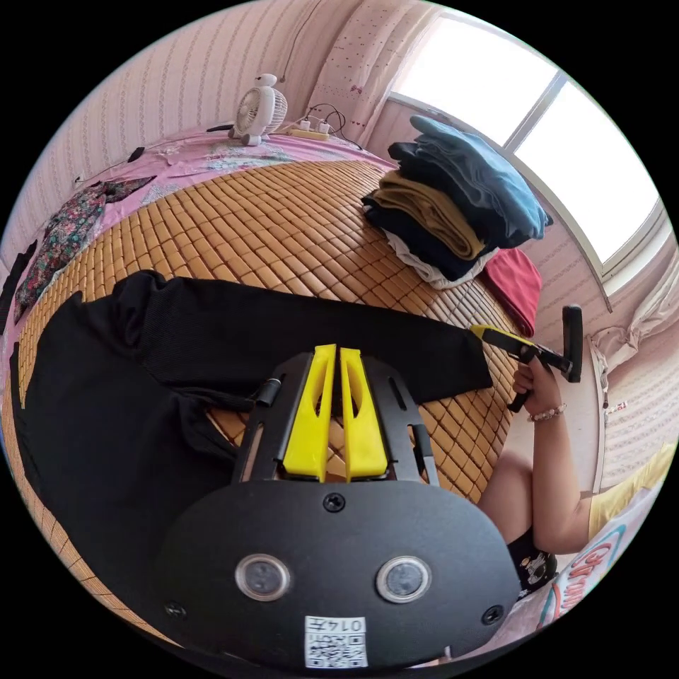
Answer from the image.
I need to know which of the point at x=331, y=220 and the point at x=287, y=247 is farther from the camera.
the point at x=331, y=220
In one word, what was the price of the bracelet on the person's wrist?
Unknown
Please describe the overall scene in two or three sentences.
A black garment with a long sleeve is spread out on a brown tiled mat, with a stack of folded clothes and a small white fan farther back. A gripper with yellow jaws is in the foreground, while a person in a yellow top holds another device with a yellow tip at the right. The room has pink patterned walls and a bright window.
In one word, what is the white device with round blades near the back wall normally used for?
Cooling
